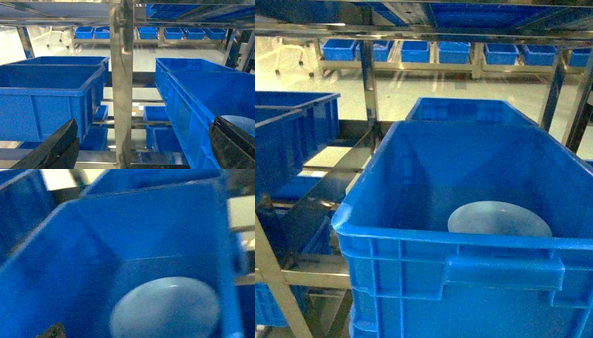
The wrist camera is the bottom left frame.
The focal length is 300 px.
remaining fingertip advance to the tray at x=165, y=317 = 33.5 cm
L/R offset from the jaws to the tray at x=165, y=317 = left by 0.8 cm
